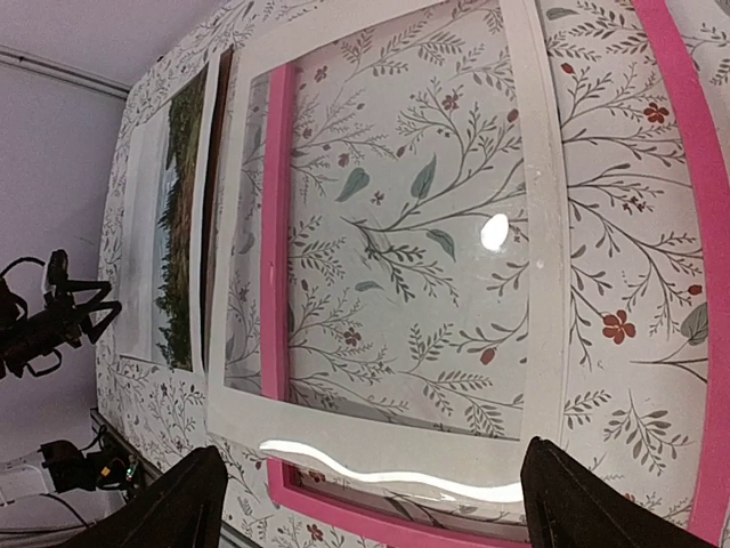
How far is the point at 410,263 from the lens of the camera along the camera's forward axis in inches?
10.18

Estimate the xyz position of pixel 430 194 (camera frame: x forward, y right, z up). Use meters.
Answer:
(0.254, 0.042, 0.051)

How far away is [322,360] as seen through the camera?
295 mm

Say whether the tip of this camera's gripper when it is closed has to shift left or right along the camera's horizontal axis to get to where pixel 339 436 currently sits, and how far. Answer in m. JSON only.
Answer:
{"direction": "left", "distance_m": 0.022}

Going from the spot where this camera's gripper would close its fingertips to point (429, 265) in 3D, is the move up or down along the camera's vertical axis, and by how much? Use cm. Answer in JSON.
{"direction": "up", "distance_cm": 5.6}

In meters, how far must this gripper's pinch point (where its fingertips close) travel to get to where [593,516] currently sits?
0.057

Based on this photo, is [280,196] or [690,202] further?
[280,196]

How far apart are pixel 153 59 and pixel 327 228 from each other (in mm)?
653

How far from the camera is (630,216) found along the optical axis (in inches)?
7.07

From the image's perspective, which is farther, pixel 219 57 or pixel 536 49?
pixel 219 57

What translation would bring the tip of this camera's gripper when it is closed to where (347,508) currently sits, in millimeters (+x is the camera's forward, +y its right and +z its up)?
(157, -16, -122)

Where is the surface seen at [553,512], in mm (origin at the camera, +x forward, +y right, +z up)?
(76, 46, -59)

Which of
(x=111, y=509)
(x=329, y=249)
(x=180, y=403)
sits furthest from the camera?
(x=111, y=509)

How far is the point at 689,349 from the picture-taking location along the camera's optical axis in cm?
15.4

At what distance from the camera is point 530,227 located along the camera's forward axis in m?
0.214

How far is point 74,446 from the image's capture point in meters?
0.479

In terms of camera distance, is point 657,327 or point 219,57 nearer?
point 657,327

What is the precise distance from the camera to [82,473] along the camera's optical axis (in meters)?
0.455

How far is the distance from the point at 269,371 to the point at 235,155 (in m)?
0.226

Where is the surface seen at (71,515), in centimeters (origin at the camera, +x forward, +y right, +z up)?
(58.2, -67.3, -55.3)

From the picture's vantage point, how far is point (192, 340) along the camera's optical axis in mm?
402

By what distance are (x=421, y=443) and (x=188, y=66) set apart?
0.601m

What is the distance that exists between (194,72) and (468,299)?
1.699 ft

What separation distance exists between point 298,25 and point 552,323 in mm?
377

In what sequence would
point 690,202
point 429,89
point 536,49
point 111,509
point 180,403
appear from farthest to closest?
point 111,509 → point 180,403 → point 429,89 → point 536,49 → point 690,202

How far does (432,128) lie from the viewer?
0.256 m

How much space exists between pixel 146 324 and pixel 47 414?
17.13 inches
